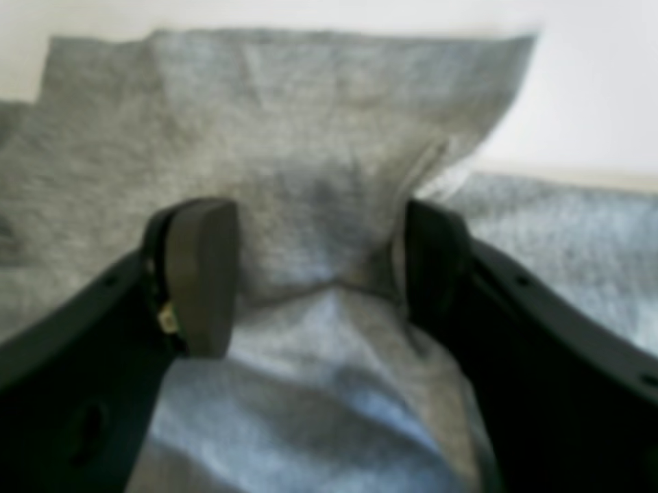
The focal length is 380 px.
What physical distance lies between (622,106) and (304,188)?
10.7 centimetres

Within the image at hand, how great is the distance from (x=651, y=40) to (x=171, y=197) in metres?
0.166

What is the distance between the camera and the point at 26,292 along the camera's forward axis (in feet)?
0.429

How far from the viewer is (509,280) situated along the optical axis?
3.02 inches

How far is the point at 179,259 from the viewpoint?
7.8cm

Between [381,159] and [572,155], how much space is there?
0.199ft

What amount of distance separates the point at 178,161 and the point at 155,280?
0.211 feet

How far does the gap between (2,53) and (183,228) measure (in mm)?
167

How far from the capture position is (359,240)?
0.115 m

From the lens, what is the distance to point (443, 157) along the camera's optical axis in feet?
0.369

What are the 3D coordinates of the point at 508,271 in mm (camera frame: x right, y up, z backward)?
(37, -5, -79)

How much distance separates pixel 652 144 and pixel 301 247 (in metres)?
0.117

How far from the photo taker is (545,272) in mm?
108

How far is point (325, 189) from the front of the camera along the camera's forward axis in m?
0.116

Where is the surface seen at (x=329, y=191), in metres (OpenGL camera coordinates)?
(0.000, 0.017, -0.116)

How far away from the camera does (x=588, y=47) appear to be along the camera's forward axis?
125 mm

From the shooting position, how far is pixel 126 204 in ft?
0.429

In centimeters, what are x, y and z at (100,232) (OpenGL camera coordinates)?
(-8.1, 0.5, -13.1)
